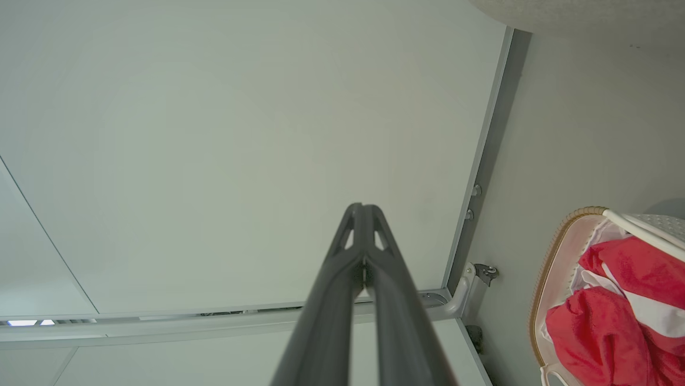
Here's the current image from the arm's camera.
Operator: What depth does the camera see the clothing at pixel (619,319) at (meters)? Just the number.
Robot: 0.30
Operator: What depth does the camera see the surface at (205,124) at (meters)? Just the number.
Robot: 0.66
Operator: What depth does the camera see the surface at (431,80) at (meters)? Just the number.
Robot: 0.65
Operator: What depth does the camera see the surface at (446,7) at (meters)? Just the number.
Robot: 0.57
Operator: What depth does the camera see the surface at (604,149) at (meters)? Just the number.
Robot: 0.47
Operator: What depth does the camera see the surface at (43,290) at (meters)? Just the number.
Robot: 0.85
